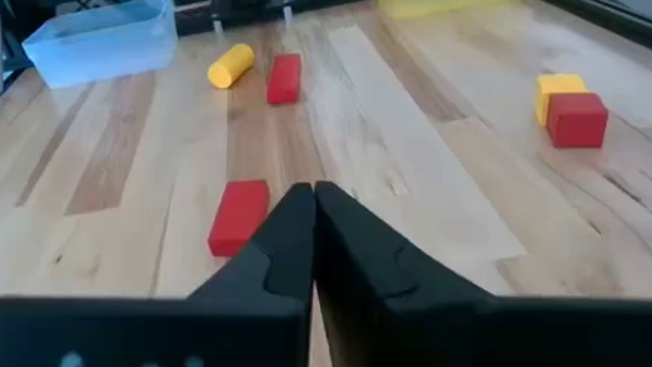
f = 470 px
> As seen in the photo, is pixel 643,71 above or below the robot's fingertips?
Above
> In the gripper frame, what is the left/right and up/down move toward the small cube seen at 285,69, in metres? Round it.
Right 0.01 metres, down 0.07 metres
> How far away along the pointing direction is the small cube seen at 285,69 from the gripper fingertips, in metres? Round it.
Roughly 0.40 metres
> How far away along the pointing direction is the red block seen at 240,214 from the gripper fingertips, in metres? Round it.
Roughly 0.18 metres
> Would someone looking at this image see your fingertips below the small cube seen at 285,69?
Yes
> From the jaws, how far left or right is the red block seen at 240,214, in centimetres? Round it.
Left 3 centimetres
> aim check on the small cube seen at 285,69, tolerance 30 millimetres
No
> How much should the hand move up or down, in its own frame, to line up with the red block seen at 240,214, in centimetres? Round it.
Down 11 centimetres
